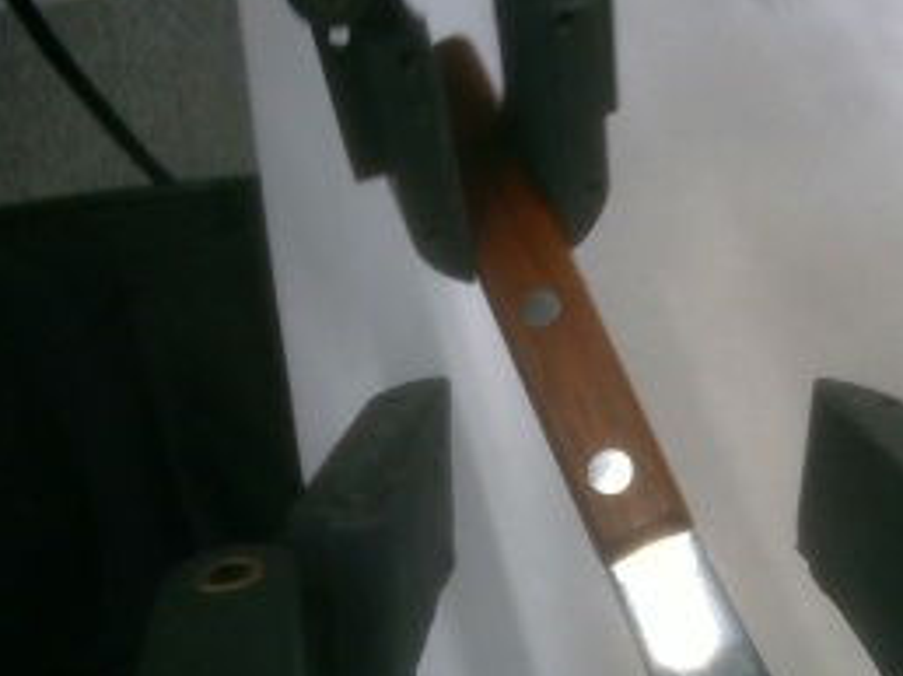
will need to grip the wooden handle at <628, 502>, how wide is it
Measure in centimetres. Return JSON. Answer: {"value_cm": 1.3}
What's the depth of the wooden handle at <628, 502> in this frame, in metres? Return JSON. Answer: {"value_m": 0.095}
